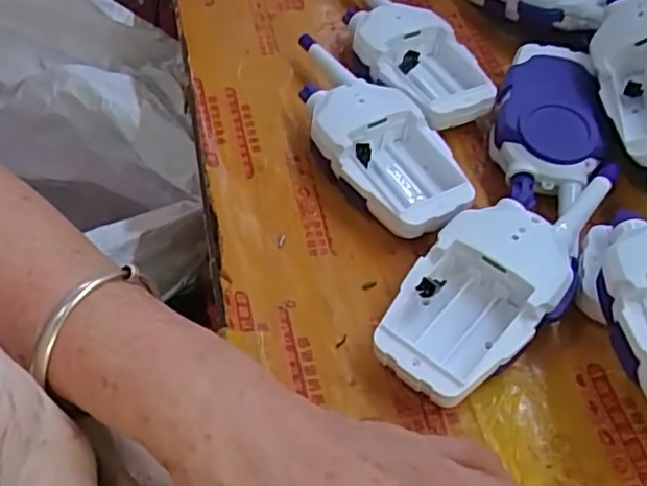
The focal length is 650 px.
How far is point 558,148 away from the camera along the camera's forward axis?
365 millimetres

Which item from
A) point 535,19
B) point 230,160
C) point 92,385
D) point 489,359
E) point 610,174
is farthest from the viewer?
point 535,19

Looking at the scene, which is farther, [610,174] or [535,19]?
[535,19]

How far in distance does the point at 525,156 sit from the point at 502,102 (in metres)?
0.043

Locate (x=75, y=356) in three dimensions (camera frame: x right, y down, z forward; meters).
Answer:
(-0.088, 0.040, 0.229)

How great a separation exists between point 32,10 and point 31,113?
89mm

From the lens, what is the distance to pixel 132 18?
0.543 meters

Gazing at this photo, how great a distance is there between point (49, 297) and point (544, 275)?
218 mm

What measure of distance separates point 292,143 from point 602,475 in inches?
9.57

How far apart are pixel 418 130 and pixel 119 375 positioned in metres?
0.231

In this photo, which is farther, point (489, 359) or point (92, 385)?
point (489, 359)

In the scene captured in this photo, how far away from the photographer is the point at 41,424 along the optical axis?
221mm

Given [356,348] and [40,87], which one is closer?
[356,348]

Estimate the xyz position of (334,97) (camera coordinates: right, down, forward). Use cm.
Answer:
(0.6, -8.7, 38.6)

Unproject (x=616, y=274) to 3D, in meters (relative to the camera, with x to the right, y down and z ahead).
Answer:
(0.127, 0.014, 0.286)

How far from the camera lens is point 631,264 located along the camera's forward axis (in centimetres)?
28.7

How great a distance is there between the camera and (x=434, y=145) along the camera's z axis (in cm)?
37.7

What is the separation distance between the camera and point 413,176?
0.381 meters

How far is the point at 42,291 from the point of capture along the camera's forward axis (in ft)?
0.803

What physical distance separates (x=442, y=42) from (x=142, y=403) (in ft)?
1.038

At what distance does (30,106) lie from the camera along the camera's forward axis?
543 millimetres

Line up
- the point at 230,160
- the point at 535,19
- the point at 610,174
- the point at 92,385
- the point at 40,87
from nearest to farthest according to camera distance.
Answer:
the point at 92,385, the point at 610,174, the point at 230,160, the point at 535,19, the point at 40,87

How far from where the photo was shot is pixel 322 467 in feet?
0.666
